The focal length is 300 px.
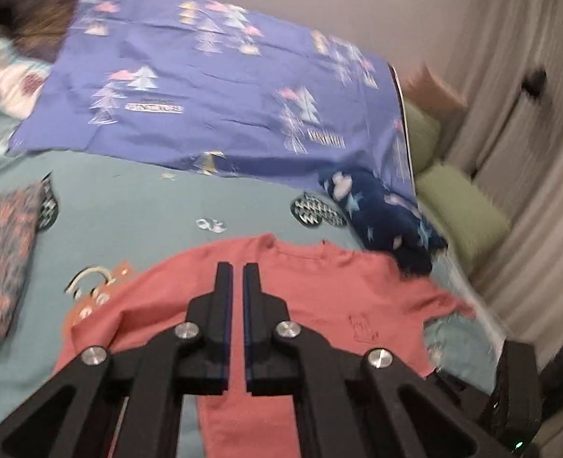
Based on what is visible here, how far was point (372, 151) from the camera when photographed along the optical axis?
1151 mm

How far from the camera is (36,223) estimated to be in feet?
1.248

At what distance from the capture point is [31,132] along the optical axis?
1.721ft

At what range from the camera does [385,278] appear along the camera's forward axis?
517mm

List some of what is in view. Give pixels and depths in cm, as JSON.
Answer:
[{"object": "shirt", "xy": [323, 293], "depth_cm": 45.1}]

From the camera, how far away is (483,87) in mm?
1273

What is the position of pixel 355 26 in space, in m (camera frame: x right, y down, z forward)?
(0.408, -0.977, 1.199)

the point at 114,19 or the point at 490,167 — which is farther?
the point at 490,167

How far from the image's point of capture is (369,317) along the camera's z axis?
446 mm

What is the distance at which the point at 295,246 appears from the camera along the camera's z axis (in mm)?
510

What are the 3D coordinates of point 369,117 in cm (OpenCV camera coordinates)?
(40.1, -47.5, 120.2)

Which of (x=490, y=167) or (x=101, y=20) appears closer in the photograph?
(x=101, y=20)

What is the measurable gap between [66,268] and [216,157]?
0.473 m

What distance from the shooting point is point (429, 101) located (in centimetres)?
137.0

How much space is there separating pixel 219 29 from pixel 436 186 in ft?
4.060

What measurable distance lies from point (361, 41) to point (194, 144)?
110.9 cm

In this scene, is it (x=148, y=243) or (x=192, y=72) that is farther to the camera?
(x=192, y=72)

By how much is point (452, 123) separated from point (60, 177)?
187.9cm
